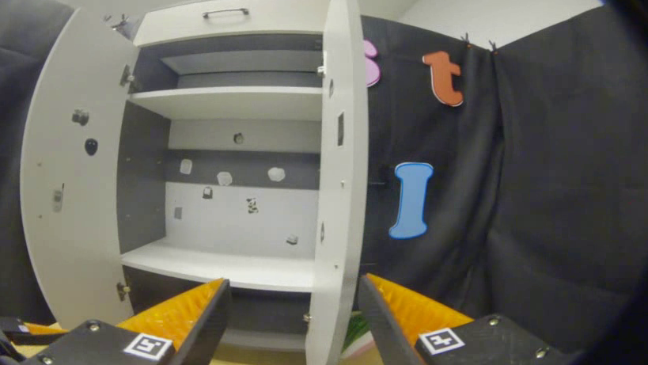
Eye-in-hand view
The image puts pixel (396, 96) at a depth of 850 millimeters.
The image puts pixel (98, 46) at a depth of 261 millimeters.
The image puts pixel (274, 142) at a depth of 736 millimeters.
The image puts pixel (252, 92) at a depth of 462 millimeters.
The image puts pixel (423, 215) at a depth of 908 millimeters.
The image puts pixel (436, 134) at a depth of 883 millimeters.
